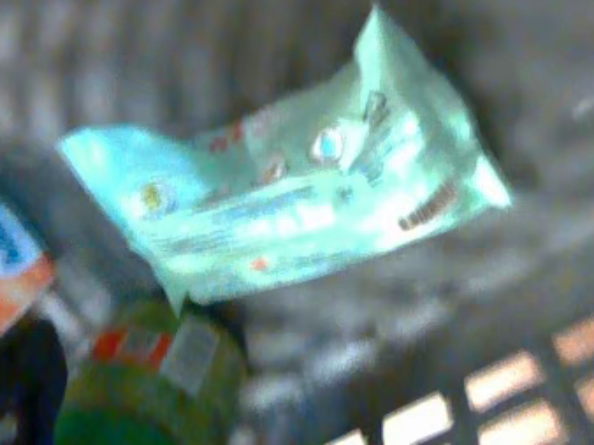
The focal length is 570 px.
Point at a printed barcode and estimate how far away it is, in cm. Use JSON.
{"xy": [183, 370], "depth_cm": 18.8}
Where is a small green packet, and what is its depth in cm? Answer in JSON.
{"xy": [343, 175], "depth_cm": 17.5}
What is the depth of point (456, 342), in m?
0.22
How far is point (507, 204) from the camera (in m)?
0.20
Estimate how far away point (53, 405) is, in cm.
9.3
